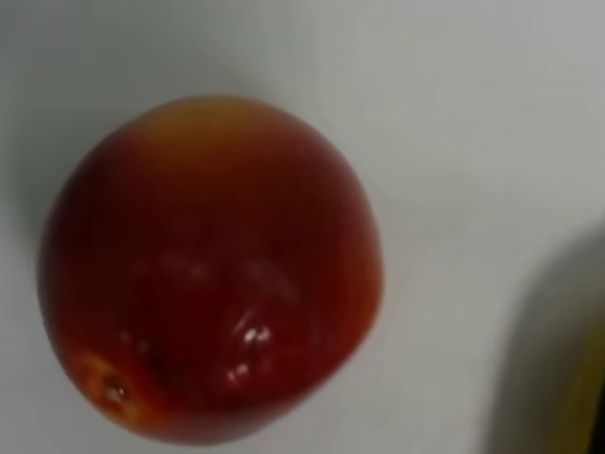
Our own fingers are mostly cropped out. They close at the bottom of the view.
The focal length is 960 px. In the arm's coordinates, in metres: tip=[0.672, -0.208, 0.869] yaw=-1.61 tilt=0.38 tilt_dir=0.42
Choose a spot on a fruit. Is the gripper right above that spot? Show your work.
Fruit: pixel (209, 270)
Going straight down, the gripper lands at: (254, 348)
Error right in the image ≈ -0.009 m
Error up in the image ≈ 0.015 m
Image right, in the arm's axes = (cos(yaw), sin(yaw)) = (cos(-1.61), sin(-1.61)) = (-0.039, -0.999)
Image up, in the arm's axes = (-sin(yaw), cos(yaw)) = (0.999, -0.039)
Move = error right × image right + error up × image up = -0.009 × (-0.039, -0.999) + 0.015 × (0.999, -0.039) = (0.015, 0.008) m
Goal = tip + move = (0.672, -0.208) + (0.015, 0.008) = (0.687, -0.200) m
Distance to move = √(0.015² + 0.008²) = 0.017 m
Lined up (within 0.02 m)? 0.017 < 0.02, so yes
